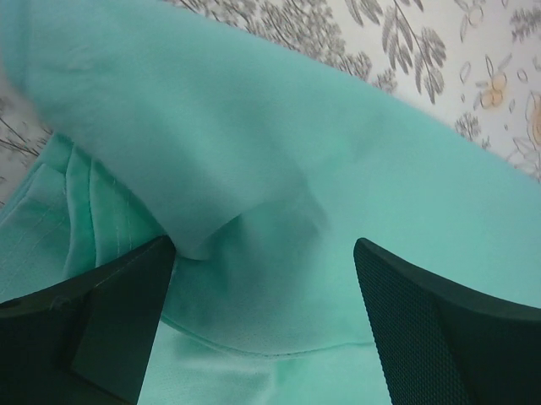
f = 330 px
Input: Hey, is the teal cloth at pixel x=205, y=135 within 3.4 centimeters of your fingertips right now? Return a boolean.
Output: False
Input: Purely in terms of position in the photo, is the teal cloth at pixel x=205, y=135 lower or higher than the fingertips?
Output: Higher
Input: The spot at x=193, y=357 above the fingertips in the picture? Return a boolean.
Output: False
